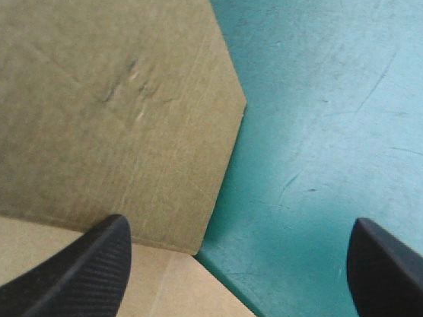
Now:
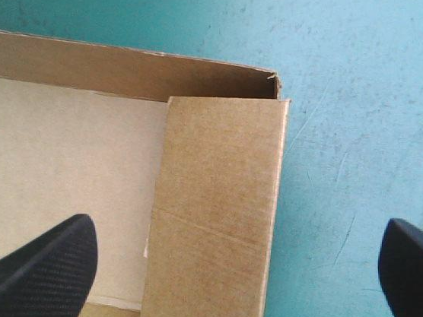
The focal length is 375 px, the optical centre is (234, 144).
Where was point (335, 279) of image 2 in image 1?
[355, 130]
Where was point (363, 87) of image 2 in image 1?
out of view
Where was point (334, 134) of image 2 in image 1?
out of view
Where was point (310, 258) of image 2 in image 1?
[326, 101]
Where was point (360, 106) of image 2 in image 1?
out of view
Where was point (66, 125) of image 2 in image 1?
out of view
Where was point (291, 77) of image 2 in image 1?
out of view
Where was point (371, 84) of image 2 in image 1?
out of view
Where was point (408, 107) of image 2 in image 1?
out of view
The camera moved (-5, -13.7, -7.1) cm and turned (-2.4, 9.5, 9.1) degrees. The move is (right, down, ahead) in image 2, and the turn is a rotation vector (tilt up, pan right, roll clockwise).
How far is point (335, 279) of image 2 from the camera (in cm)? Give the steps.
Same point in image 1: (355, 130)
Lens distortion: small
Corrected for the turn = (355, 130) rotated by (2.4, -9.5, -9.1) degrees = (285, 102)
Shift in y = 102 - 279 = -177 px
Pixels from centre = 102 - 144 = -42 px
Depth = (focal length * move down - pixels from centre * move ahead) / shift = (375 * (-13.7) - (-42) * (-7.1)) / (-177) = (-5137.5 - 298.2) / (-177) = -5435.7 / (-177) = 30.7 cm
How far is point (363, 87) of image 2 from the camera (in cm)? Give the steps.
Same point in image 1: out of view, so can't triangulate
Estimated depth: about 32.0 cm
